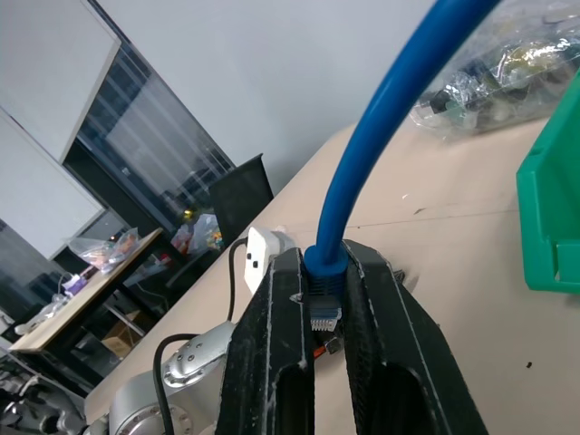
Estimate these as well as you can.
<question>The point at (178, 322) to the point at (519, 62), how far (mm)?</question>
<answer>Around 550 millimeters, point to point.</answer>
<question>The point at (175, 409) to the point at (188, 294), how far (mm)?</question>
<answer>Around 391 millimeters, point to point.</answer>
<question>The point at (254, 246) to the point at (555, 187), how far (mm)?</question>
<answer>Around 195 millimeters, point to point.</answer>
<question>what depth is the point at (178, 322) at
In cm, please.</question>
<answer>Depth: 56.0 centimeters.</answer>
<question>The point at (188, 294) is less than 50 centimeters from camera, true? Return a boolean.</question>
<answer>False</answer>
